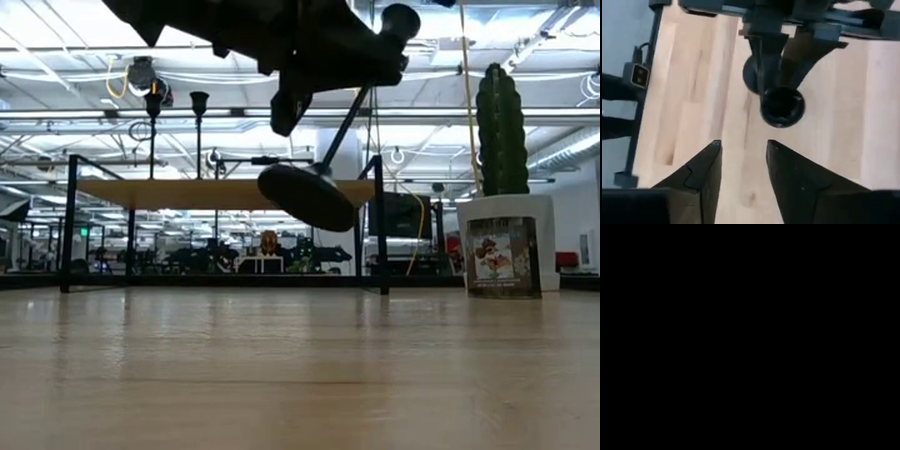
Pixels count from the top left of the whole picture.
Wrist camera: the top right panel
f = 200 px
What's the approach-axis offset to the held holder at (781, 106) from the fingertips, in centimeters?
Approximately 5.6 centimeters
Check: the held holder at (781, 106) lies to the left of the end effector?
No
